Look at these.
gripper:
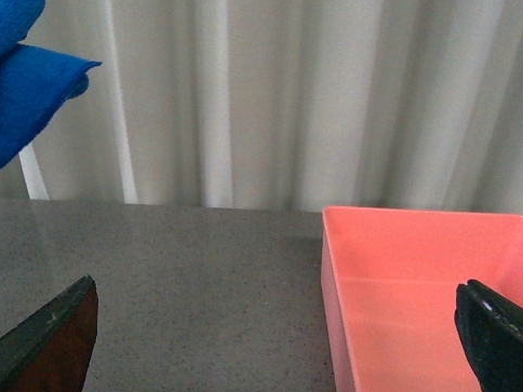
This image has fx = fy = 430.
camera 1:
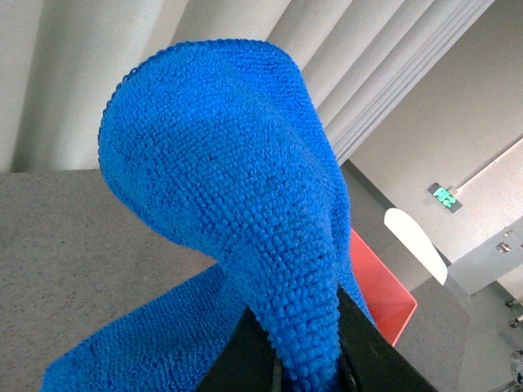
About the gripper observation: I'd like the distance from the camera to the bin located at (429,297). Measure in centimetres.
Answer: 53.3
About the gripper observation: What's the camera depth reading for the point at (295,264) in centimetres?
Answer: 58.6
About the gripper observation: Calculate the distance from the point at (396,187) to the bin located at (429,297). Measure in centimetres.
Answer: 24.5
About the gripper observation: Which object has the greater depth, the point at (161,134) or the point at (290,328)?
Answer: point at (161,134)
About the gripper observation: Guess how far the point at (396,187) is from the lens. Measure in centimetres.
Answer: 73.4
